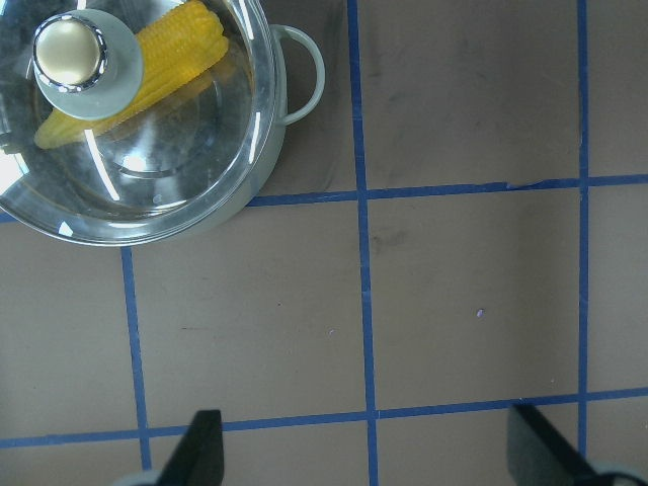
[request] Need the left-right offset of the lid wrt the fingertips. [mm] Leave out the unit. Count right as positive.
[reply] -180
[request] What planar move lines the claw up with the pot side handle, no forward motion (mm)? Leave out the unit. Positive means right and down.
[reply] [-44, -197]
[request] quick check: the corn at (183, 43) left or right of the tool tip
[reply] left
